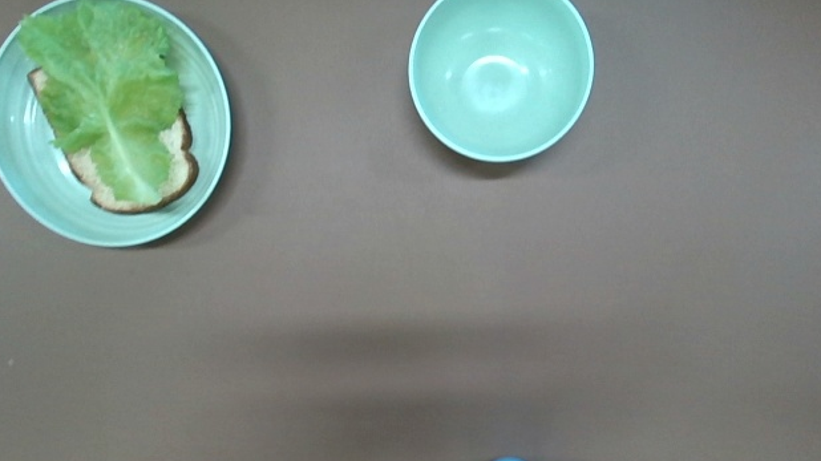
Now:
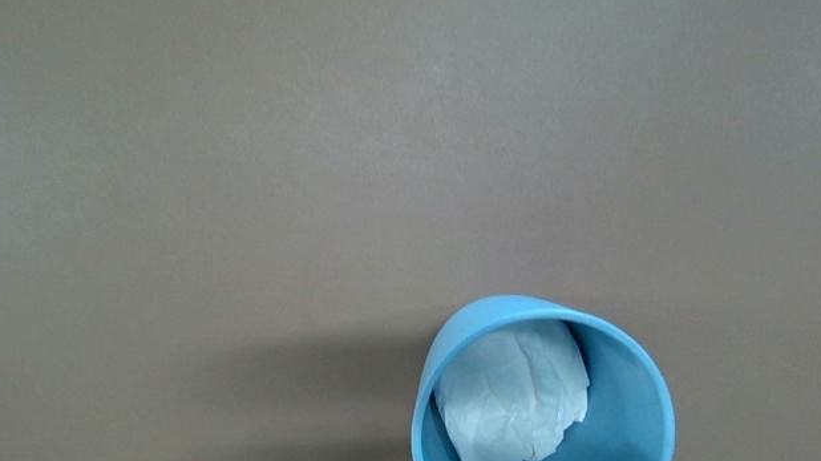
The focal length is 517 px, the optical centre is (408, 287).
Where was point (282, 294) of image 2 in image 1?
[393, 447]
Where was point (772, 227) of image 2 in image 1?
[662, 426]
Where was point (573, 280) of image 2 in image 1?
[553, 448]
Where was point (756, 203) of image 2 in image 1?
[654, 413]
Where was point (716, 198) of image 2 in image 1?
[632, 409]
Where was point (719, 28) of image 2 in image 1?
[637, 322]
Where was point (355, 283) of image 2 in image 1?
[434, 443]
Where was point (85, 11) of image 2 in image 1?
[297, 292]
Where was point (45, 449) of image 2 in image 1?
out of view
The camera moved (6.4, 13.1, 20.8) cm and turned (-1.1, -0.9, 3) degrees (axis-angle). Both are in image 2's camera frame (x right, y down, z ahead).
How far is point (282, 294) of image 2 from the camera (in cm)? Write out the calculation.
Same point in image 1: (393, 447)
Lens distortion: small
Corrected for the turn = (393, 447) rotated by (1.1, 0.9, -3) degrees = (409, 437)
Disparity in y = 437 - 294 = 143 px
Pixels from centre = 437 - 287 = 150 px
Depth = (focal length × move down - pixels from centre × move ahead) / disparity = (517 × 13.1 - 150 × 20.8) / 143 = (6772.7 - 3120) / 143 = 3652.7 / 143 = 25.5 cm
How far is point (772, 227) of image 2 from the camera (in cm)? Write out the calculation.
Same point in image 1: (662, 426)
Lens distortion: small
Corrected for the turn = (662, 426) rotated by (1.1, 0.9, -3) degrees = (678, 403)
Disparity in y = 403 - 227 = 176 px
Pixels from centre = 403 - 287 = 116 px
Depth = (focal length × move down - pixels from centre × move ahead) / disparity = (517 × 13.1 - 116 × 20.8) / 176 = (6772.7 - 2412.8) / 176 = 4359.9 / 176 = 24.8 cm
